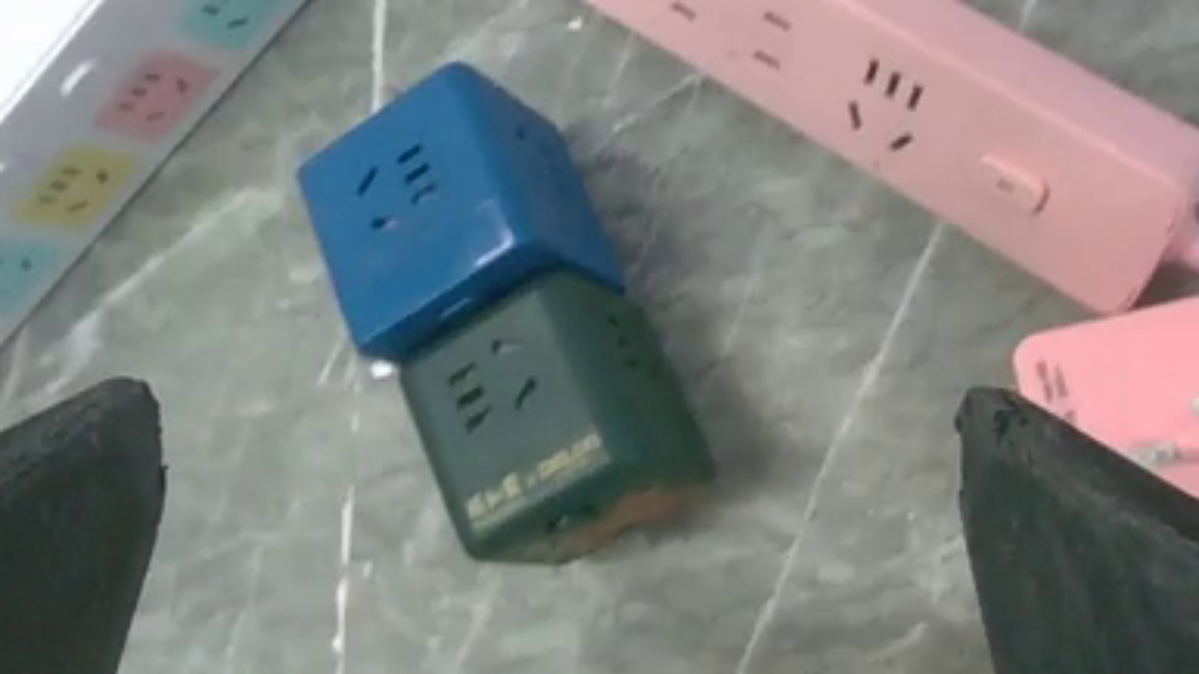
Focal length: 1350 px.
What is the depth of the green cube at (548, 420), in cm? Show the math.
True size ≈ 6.8 cm
Endpoints: (436, 472), (670, 365)
Apparent size = √((670 - 436)² + (472 - 365)²) = 257 px
Depth = focal length × true size / apparent size = 1350 × 6.8 / 257 = 35.7 cm
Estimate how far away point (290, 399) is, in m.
0.433
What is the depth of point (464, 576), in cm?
40.1
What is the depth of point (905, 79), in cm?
32.8
